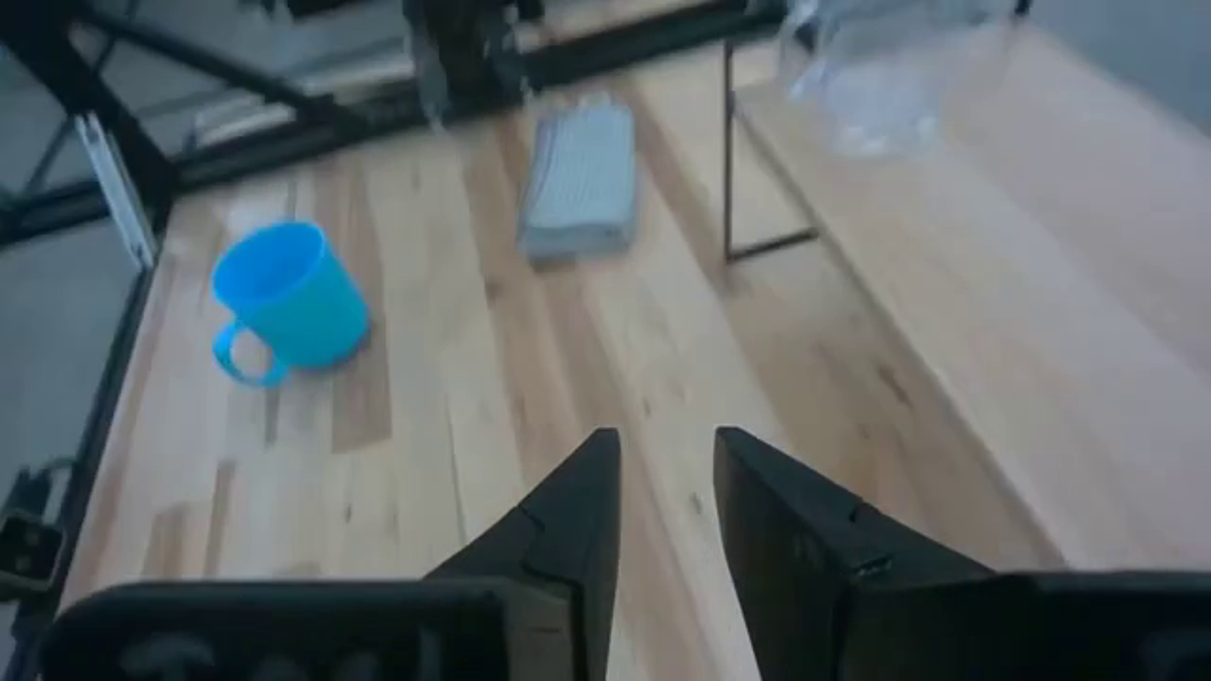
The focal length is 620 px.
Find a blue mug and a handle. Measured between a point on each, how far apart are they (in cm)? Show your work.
Blue mug: pixel (299, 311), depth ≈ 44.1 cm
Handle: pixel (224, 339), depth ≈ 42.8 cm
Offset across the image ≈ 5.1 cm
Depth offset = 44.1 − 42.8 = 1.3 cm
Distance = √(offset across the image² + depth offset²) = √(5.1² + 1.3²) = 5.3 cm
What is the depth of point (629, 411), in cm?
43.3
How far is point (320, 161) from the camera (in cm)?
69.2
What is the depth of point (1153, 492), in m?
0.209
